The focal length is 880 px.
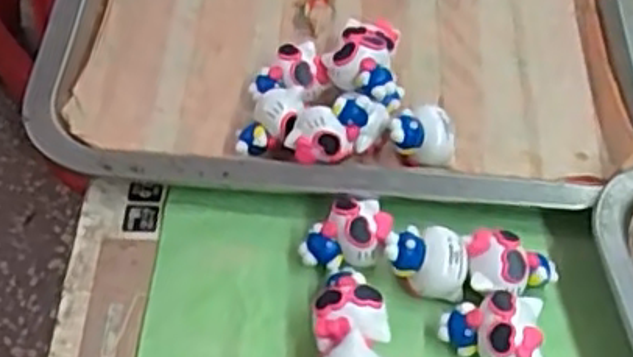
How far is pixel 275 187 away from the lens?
1.088ft

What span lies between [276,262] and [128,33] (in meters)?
0.142

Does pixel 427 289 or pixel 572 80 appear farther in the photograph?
pixel 572 80

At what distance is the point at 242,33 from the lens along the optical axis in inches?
16.02

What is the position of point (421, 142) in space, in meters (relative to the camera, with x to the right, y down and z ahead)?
(0.042, -0.014, 0.351)

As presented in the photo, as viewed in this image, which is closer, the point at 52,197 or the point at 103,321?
the point at 103,321

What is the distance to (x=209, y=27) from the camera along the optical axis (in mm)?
408

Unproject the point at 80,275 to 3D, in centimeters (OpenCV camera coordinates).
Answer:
(-8.6, 3.5, 32.4)

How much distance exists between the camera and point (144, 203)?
1.131 ft

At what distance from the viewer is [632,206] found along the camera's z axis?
32.9 centimetres

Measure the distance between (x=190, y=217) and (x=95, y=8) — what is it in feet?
0.393

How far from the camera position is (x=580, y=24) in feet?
1.360

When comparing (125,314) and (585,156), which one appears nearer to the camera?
(125,314)

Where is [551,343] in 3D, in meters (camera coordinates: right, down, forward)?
(0.084, 0.059, 0.313)

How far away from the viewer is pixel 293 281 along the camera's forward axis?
32.5cm

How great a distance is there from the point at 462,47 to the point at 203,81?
12.1 cm

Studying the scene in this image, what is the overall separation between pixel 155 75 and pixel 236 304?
0.120 metres

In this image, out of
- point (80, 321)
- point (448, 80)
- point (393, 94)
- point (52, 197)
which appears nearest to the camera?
point (80, 321)

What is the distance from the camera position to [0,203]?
131.1 cm

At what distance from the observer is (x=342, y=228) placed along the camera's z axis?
319 mm

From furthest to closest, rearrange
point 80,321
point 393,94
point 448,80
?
point 448,80 → point 393,94 → point 80,321

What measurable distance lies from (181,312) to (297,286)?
0.140 ft
